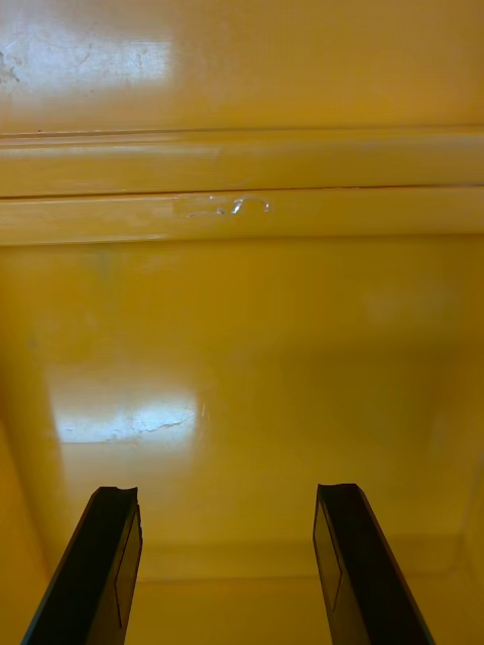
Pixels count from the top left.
Along the viewing direction, how far away is the surface at x=416, y=590? Answer in cm.
Approx. 28.7cm
Between the yellow bin at x=243, y=332 and the surface at x=352, y=121, which is nearer the lens?
The surface at x=352, y=121
From this vantage point, how far off is the surface at x=22, y=390? Answer in cm.
Approx. 23.3cm
What is the direct line distance between the yellow bin at x=243, y=332 and the surface at x=36, y=259? Answer in cm.
Approx. 11.4cm
Along the viewing direction, how far away is the surface at x=462, y=369? Answer in cm.
Approx. 22.4cm
What's the camera depth reading for the surface at x=233, y=358? Answer in cm.
Approx. 22.3cm
between the surface at x=75, y=74 and the surface at x=36, y=259 which is further from camera
The surface at x=36, y=259
How far does the surface at x=233, y=358 sit from the surface at x=416, y=590? Answer in cm.
Approx. 23.3cm
